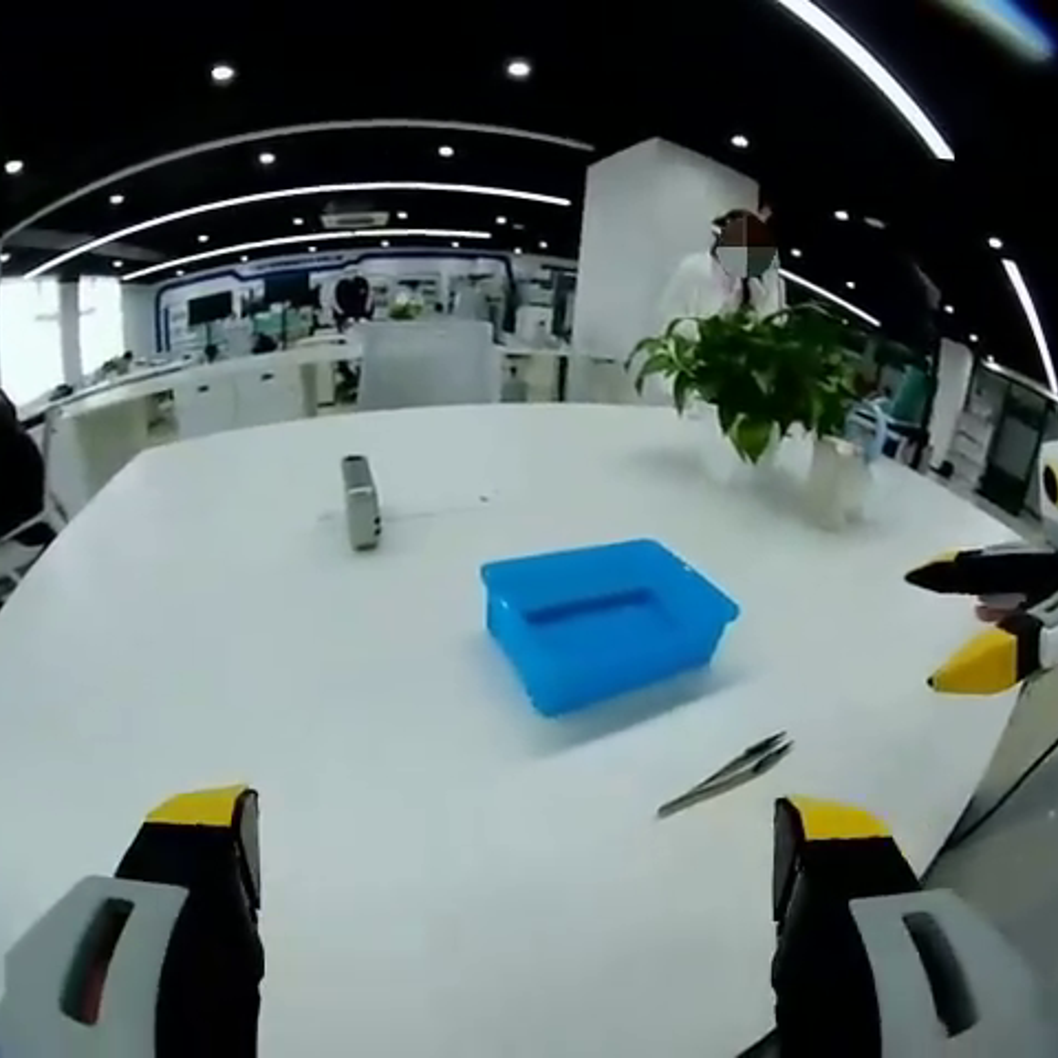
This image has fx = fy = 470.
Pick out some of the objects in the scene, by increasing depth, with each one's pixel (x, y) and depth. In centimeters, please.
metal tweezers: [759, 757]; 27.1 cm
blue plastic basket: [583, 627]; 38.1 cm
gray rectangular device: [362, 508]; 43.7 cm
green potted plant: [763, 378]; 55.8 cm
white office chair: [428, 362]; 155.0 cm
green potted plant: [404, 305]; 446.5 cm

